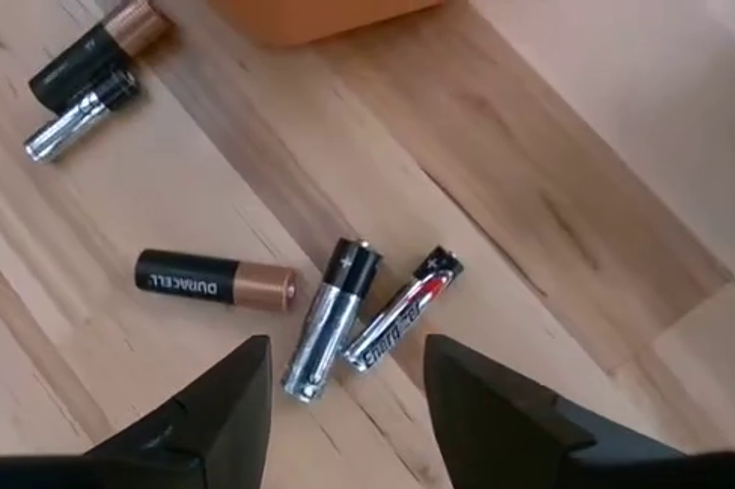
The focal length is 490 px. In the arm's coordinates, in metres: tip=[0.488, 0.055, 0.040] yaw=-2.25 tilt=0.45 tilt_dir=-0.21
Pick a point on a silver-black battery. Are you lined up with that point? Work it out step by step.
Silver-black battery: pixel (354, 261)
Where the gripper would land: (370, 340)
Offset right in the picture ≈ -0.004 m
Offset up in the picture ≈ 0.024 m
Picture right, in the arm's axes = (cos(yaw), sin(yaw)) = (cos(-2.25), sin(-2.25)) = (-0.628, -0.778)
Picture up, in the arm's axes = (-sin(yaw), cos(yaw)) = (0.778, -0.628)
Move = offset right * picture right + offset up * picture up = -0.004 * (-0.628, -0.778) + 0.024 * (0.778, -0.628) = (0.021, -0.012) m
Goal = tip + move = (0.488, 0.055) + (0.021, -0.012) = (0.509, 0.043) m
Length of the move = sqrt(0.021^2 + (-0.012)^2) = 0.024 m
Lined up (within 0.02 m)? 0.024 >= 0.02, so no
